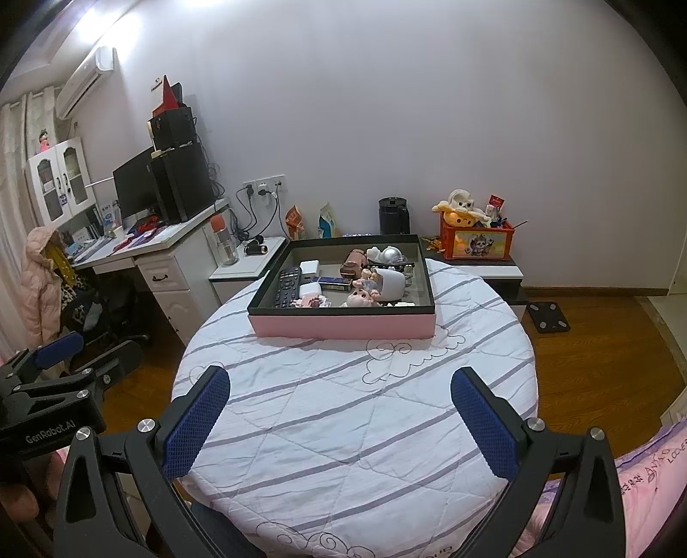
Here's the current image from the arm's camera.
Q: Compute the depth of the spot at pixel column 185, row 301 in camera coordinates. Measure in m.
A: 1.123 m
Q: What's the depth of the spot at pixel column 229, row 410 in this frame? Measure in m.
A: 0.306 m
Q: Quick one: the spot at pixel column 479, row 420 or the spot at pixel column 219, row 299, which is farther out from the camera?
A: the spot at pixel column 219, row 299
Q: Find the depth of the spot at pixel column 495, row 245. Measure in m.
A: 1.014 m
